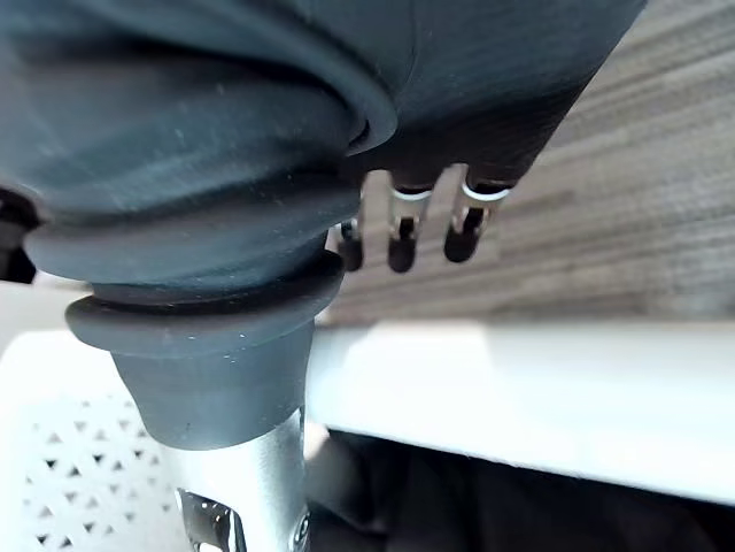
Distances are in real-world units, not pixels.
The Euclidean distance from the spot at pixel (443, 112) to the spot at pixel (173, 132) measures 0.04 meters.
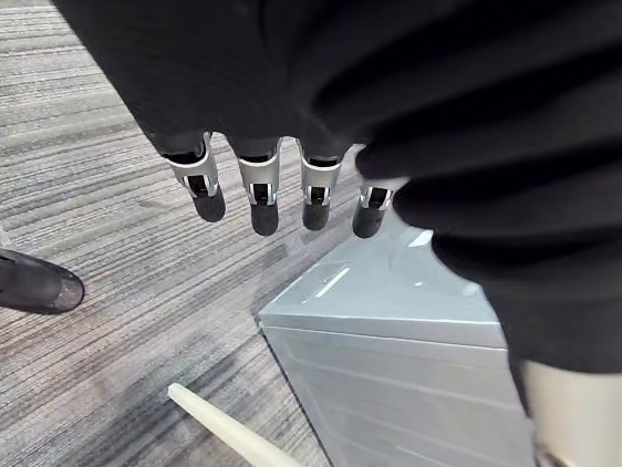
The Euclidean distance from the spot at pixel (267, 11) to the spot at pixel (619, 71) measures 0.05 meters.
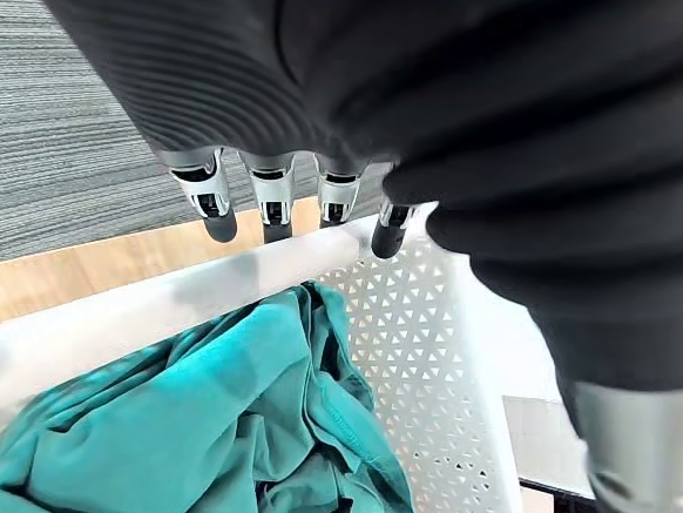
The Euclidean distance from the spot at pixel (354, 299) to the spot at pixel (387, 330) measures 0.03 meters.
